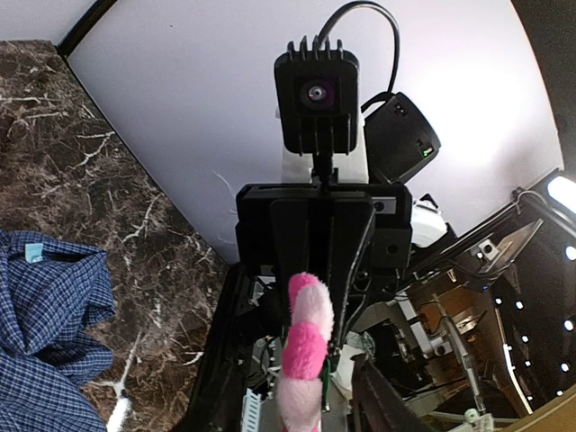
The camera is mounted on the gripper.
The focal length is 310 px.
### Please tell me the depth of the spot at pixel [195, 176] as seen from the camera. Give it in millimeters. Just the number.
707

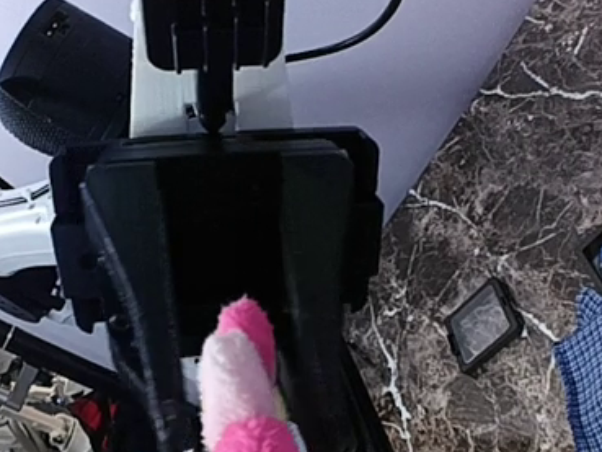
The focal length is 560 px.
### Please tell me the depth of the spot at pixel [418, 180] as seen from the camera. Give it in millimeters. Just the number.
726

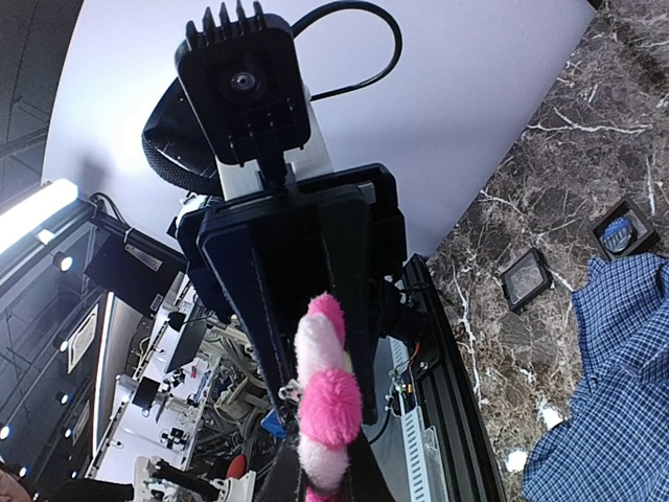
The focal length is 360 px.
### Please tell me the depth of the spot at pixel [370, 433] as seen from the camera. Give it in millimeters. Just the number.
602

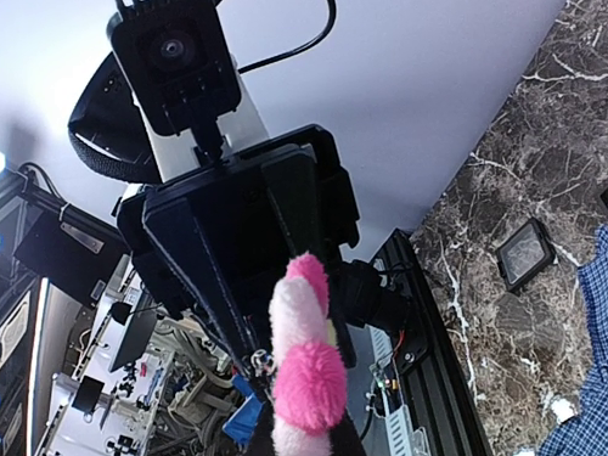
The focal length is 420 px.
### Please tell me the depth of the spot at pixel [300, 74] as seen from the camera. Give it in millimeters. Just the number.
646

